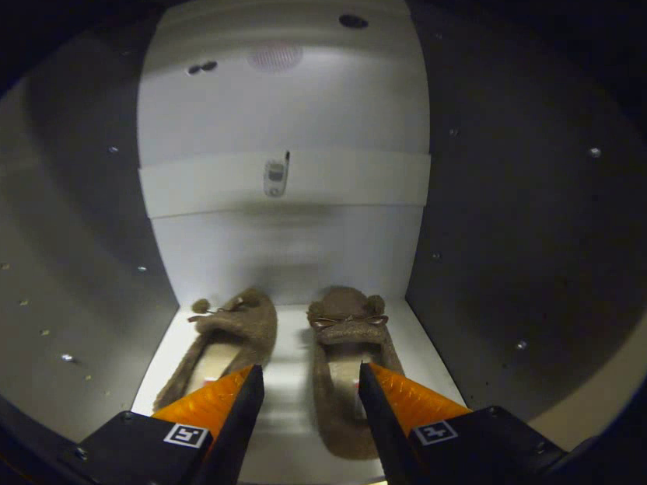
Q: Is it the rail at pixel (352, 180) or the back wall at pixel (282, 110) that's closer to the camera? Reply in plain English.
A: It looks like the back wall is nearer.
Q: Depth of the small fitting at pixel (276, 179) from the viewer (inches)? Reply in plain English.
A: 10.5 in.
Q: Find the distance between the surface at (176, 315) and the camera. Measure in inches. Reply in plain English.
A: 12.2 in from the camera.
